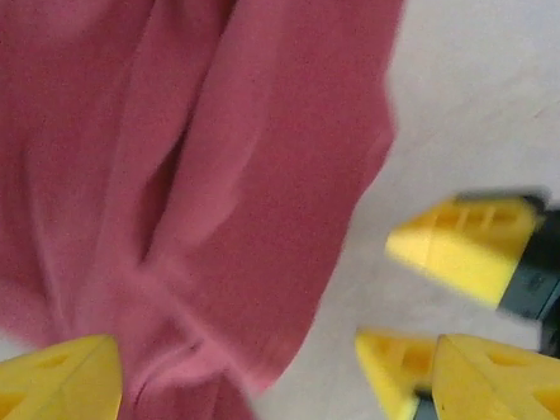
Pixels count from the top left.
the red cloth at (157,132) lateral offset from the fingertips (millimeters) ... 45 to the left
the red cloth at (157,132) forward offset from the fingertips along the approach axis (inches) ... 4.4
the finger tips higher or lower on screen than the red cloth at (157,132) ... lower
